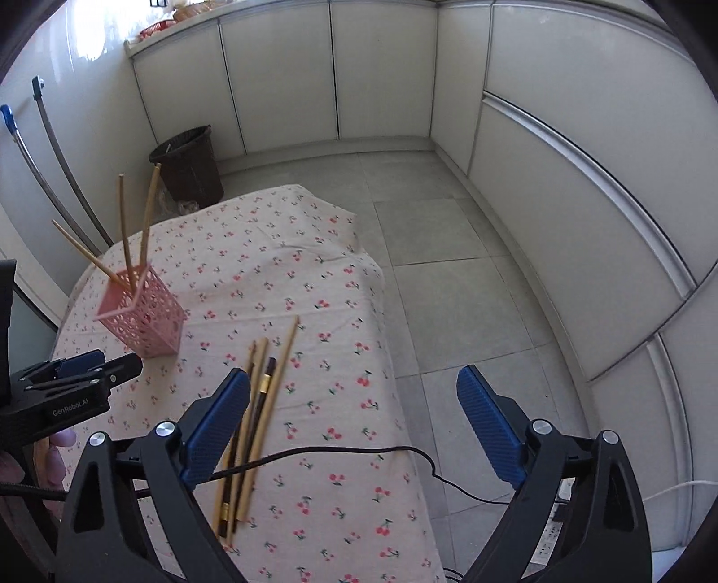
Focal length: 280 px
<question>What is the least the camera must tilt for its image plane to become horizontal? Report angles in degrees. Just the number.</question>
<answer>36</answer>
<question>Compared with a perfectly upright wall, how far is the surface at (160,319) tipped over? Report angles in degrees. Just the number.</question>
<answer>0</answer>
